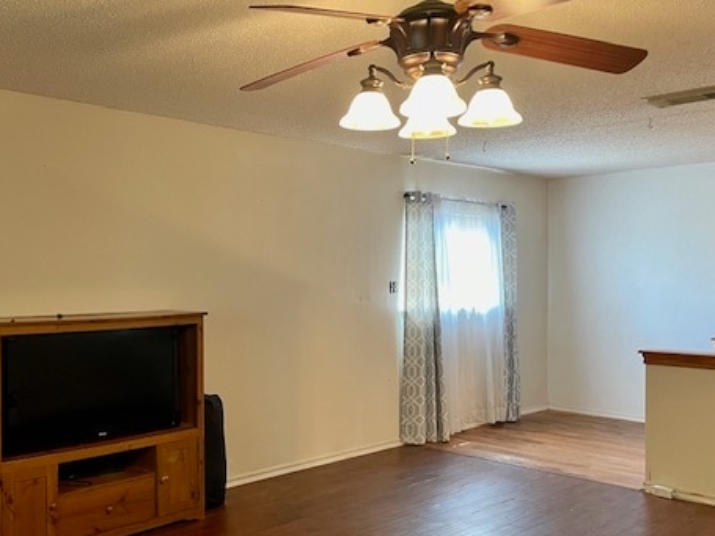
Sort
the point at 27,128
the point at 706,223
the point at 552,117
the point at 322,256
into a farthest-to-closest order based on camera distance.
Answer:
the point at 706,223
the point at 322,256
the point at 552,117
the point at 27,128

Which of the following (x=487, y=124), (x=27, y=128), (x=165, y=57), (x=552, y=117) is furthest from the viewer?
(x=552, y=117)

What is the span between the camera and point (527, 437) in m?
6.05

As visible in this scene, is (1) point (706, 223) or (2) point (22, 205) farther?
(1) point (706, 223)

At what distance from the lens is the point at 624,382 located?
6.85m

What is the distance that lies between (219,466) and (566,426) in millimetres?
3596

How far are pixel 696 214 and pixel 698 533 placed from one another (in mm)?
3388

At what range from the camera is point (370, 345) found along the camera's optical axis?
553 centimetres

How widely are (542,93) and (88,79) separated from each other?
2.29 metres

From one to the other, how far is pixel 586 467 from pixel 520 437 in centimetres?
99

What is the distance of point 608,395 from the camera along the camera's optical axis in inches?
274

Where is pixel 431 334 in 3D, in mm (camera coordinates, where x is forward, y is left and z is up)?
(5817, -588, -533)

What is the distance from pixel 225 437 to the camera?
4468mm

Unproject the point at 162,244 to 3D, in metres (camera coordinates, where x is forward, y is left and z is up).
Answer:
(4.24, 1.17, 0.14)

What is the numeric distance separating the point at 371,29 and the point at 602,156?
11.9ft

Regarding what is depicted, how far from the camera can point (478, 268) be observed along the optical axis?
6.46 meters

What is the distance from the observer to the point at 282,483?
15.1ft

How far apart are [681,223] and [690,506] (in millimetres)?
2996

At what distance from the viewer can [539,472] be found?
4.95m

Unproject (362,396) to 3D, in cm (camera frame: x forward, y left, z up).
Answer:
(546, -3, -98)

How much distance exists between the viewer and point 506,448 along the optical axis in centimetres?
565

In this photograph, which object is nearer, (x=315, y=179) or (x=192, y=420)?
(x=192, y=420)
